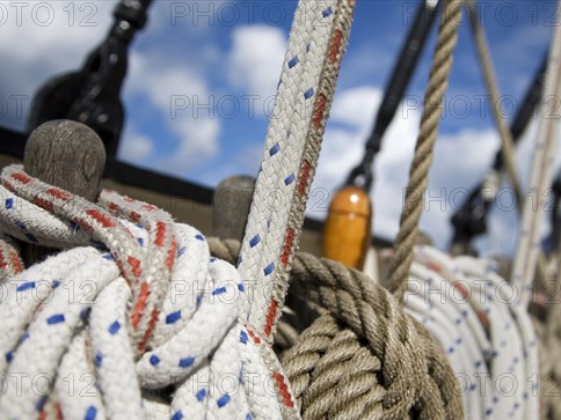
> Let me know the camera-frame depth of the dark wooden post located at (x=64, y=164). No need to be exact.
63 centimeters
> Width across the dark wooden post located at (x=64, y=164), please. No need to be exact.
5 centimeters
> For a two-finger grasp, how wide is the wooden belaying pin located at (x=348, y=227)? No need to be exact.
5 centimeters
